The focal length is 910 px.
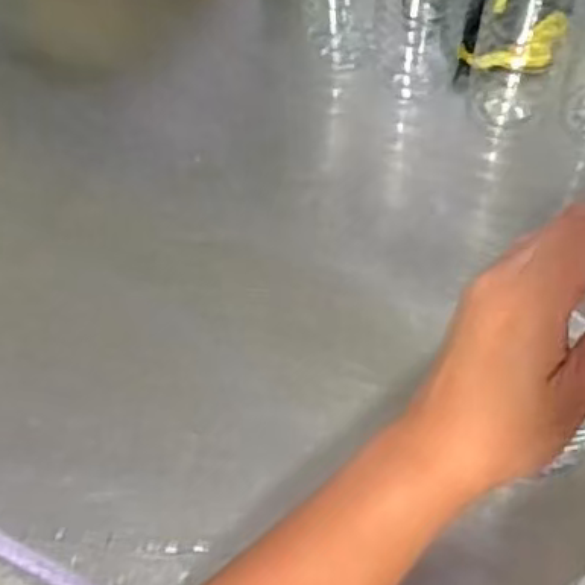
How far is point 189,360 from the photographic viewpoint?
58.4 cm

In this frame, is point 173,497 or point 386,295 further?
point 386,295

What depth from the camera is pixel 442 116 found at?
657 mm

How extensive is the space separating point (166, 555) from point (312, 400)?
120 millimetres

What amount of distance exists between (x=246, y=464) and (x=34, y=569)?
0.130 metres

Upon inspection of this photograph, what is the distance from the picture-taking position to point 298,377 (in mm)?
565

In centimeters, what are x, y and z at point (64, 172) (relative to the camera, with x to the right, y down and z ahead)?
(-16.5, -8.7, 65.2)

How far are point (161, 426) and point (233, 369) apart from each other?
0.180ft

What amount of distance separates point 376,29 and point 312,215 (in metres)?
0.146

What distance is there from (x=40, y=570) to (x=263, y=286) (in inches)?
8.48

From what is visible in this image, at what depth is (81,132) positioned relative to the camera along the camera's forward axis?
0.672m

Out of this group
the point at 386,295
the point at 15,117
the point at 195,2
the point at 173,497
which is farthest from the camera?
the point at 195,2

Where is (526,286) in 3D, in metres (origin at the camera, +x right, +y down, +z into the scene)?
(0.089, -0.002, 0.348)

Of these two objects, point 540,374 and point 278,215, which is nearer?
point 540,374

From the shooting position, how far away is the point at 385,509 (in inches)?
14.54

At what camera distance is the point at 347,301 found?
0.594 metres

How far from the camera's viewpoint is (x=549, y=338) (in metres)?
0.345

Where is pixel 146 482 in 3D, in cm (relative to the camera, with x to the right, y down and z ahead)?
(-8.6, 11.1, 54.6)

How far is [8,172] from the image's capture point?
2.145ft

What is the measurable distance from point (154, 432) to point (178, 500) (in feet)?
0.155

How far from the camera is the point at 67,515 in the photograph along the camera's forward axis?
53.7 centimetres

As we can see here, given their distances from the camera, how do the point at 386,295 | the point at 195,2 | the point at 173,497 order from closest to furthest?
the point at 173,497
the point at 386,295
the point at 195,2
